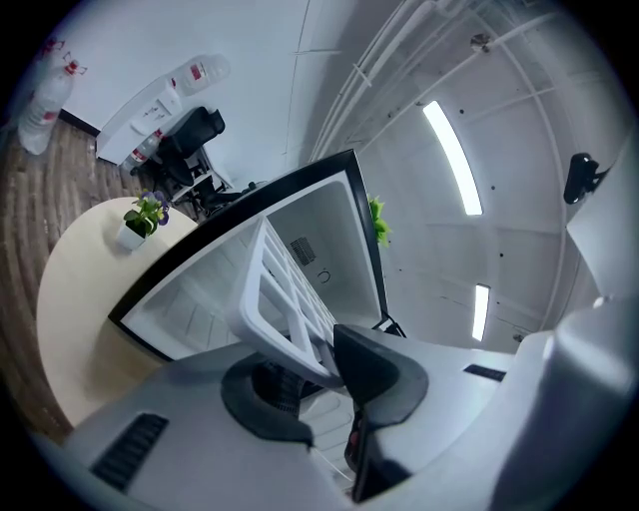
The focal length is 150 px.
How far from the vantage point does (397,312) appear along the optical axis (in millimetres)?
4963

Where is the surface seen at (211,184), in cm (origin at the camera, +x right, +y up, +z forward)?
(-164.6, 109.1, 187.6)

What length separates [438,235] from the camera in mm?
2723

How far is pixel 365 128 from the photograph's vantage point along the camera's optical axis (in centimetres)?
252.4

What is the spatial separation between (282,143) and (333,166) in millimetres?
3532

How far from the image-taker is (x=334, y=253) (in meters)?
0.47

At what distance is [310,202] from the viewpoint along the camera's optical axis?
1.228 ft

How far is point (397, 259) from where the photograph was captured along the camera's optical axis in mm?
4569

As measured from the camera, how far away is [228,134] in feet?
5.45

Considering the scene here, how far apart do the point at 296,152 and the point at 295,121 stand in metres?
1.25

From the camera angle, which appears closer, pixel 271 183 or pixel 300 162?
pixel 271 183

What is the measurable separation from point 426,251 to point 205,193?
469.8 cm

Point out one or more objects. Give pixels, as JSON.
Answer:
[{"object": "shelf", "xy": [285, 310]}]

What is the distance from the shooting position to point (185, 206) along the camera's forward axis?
185.9cm

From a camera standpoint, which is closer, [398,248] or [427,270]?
[427,270]

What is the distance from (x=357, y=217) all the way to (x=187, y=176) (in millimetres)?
2217

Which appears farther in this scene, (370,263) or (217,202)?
(217,202)

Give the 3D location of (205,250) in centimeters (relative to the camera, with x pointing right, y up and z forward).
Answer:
(-13.1, 0.7, 14.9)
